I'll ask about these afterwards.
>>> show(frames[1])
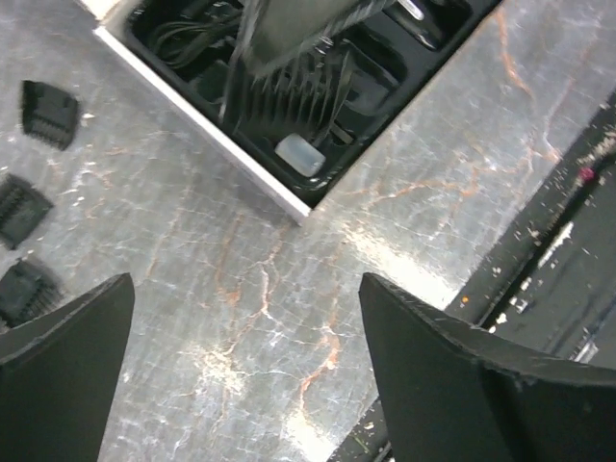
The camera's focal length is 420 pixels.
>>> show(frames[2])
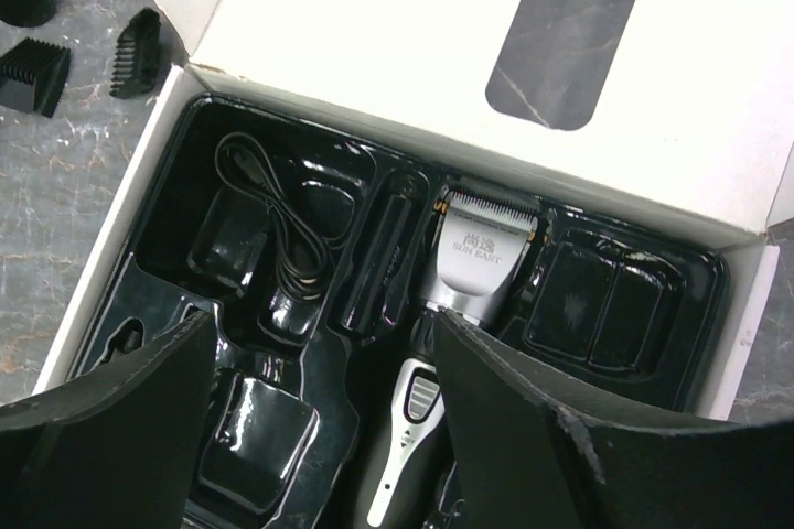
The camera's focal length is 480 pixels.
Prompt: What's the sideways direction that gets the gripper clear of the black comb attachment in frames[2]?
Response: Right

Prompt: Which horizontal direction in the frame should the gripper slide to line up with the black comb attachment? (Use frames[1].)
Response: Left

